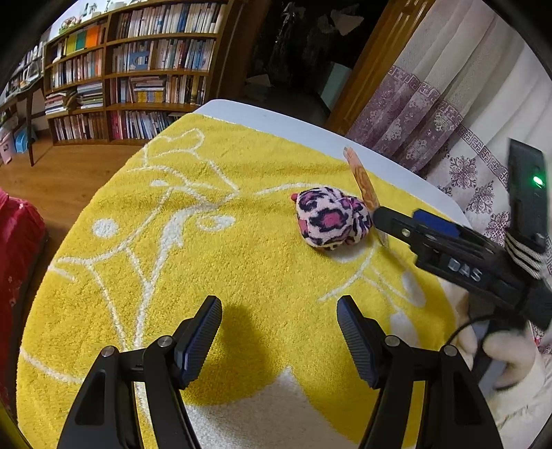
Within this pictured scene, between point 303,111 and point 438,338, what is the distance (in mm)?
2844

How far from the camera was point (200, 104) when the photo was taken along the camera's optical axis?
1.06 m

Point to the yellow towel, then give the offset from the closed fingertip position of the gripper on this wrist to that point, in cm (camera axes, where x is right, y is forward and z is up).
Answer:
[214, 263], offset (-4.6, 1.5, 2.0)

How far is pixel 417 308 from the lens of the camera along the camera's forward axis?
0.18m

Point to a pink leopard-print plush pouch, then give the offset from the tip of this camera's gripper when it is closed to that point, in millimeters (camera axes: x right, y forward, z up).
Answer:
(331, 218), offset (39, 22, 53)

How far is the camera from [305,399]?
0.11m

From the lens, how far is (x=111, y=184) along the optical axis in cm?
15.2

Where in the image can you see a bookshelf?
(138,79)

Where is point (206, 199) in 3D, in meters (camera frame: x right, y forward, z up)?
(-0.064, 0.176, 0.039)

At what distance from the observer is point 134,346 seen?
93 mm

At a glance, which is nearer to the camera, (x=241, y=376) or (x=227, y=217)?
(x=241, y=376)

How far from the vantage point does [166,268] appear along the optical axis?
0.13m

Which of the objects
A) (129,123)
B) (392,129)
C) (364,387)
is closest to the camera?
(364,387)

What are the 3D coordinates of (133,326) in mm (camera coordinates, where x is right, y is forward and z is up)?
(-89, 100, -51)

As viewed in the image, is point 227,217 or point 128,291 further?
point 227,217

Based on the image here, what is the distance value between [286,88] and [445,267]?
3.73 m

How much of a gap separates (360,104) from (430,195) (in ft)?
3.14

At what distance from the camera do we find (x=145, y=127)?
110.7 centimetres

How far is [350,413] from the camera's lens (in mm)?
104

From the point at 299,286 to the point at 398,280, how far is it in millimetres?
117
